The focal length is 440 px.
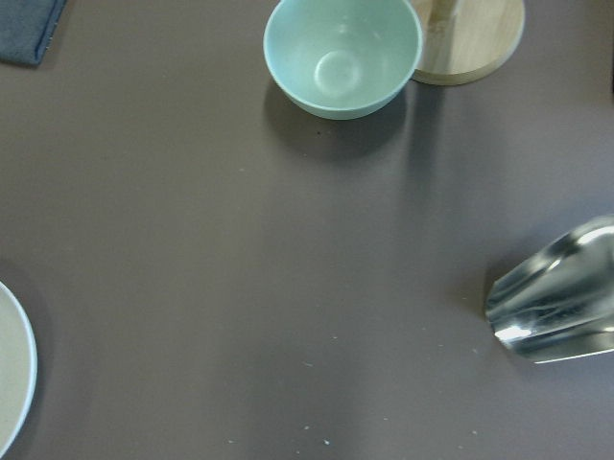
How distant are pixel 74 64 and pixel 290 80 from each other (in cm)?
23.6

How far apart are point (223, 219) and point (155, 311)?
10.1cm

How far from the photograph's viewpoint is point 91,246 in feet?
1.356

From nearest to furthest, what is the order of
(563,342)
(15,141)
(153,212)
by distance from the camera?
(563,342)
(153,212)
(15,141)

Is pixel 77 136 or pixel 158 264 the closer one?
pixel 158 264

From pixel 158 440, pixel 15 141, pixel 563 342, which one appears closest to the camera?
pixel 563 342

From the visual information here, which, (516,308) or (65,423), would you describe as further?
(65,423)

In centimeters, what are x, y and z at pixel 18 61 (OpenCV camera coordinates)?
(-30.2, -17.4, 46.0)

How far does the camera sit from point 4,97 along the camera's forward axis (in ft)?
1.503

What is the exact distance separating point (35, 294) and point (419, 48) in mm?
405

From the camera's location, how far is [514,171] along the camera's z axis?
395mm

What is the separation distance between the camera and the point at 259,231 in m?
0.402

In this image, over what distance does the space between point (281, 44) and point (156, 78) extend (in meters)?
0.138

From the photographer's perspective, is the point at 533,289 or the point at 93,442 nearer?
the point at 533,289

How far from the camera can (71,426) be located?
379mm

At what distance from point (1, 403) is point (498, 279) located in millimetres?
436

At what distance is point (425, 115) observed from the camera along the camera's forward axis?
414mm

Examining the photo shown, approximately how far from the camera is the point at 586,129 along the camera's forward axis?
39.7 centimetres

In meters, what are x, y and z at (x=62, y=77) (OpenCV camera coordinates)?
(-0.254, -0.157, 0.458)

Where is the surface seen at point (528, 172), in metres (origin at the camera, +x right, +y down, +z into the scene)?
(0.195, -0.049, 0.393)

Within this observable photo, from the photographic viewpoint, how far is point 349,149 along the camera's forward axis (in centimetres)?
41.3

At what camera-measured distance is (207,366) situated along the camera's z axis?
1.244 feet

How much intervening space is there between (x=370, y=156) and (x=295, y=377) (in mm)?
207
